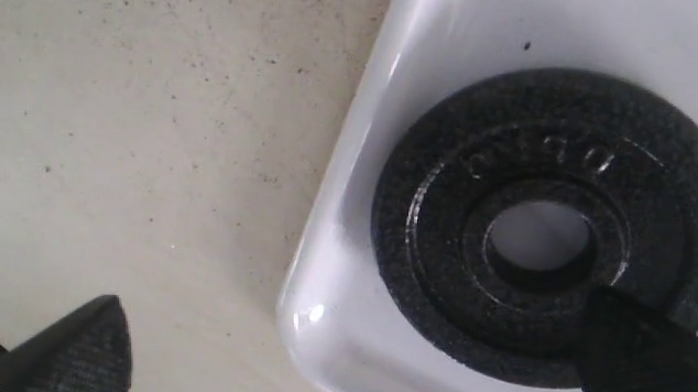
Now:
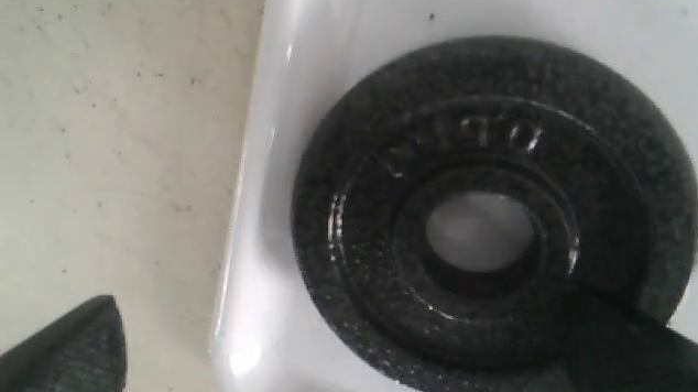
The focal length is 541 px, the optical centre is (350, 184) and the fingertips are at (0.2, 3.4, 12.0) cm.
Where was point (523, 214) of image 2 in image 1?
[585, 225]
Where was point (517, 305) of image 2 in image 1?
[565, 302]
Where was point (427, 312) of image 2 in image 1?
[483, 298]
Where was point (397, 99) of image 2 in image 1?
[492, 113]
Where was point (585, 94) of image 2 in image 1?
[659, 131]
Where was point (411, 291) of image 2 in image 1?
[471, 278]
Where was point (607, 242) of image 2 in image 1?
[654, 258]
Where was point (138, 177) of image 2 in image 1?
[234, 147]
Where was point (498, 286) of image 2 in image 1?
[550, 284]
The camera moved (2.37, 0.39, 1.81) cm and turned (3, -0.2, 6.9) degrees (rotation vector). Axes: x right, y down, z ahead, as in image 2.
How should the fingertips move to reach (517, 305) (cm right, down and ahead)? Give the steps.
Match in image 1: (565, 302)
Lens distortion: small
Corrected for the turn = (565, 302) rotated by (-3, 0.2, -6.9) degrees = (584, 305)
Parallax in x = 584 - 517 = 67 px
Pixels from centre = 584 - 350 = 234 px
Depth = (focal length × move right - pixels from centre × move ahead) / parallax = (541 × 2.37 - 234 × 1.81) / 67 = (1282.17 - 423.54) / 67 = 858.63 / 67 = 12.8 cm
Right of the camera = (x - centre x) × depth / focal length = (517 - 350) × 12.8 / 541 = 4.0 cm
Down from the camera = (y - centre y) × depth / focal length = (305 - 184) × 12.8 / 541 = 2.9 cm
From the fingertips = (right, down, depth) - fingertips = (4.0, 2.9, 12.8) - (0.2, 3.4, 12.0) = (3.8, -0.5, 0.8) cm
Between the fingers? maybe
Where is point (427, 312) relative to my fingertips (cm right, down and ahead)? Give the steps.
Match in image 1: (483, 298)
Lens distortion: small
Corrected for the turn = (483, 298) rotated by (-3, 0.2, -6.9) degrees = (501, 311)
Parallax in x = 501 - 427 = 74 px
Pixels from centre = 501 - 350 = 151 px
Depth = (focal length × move right - pixels from centre × move ahead) / parallax = (541 × 2.37 - 151 × 1.81) / 74 = (1282.17 - 273.31) / 74 = 1008.86 / 74 = 13.6 cm
Right of the camera = (x - centre x) × depth / focal length = (427 - 350) × 13.6 / 541 = 1.9 cm
Down from the camera = (y - centre y) × depth / focal length = (312 - 184) × 13.6 / 541 = 3.2 cm
From the fingertips = (right, down, depth) - fingertips = (1.9, 3.2, 13.6) - (0.2, 3.4, 12.0) = (1.7, -0.2, 1.6) cm
Between the fingers? no
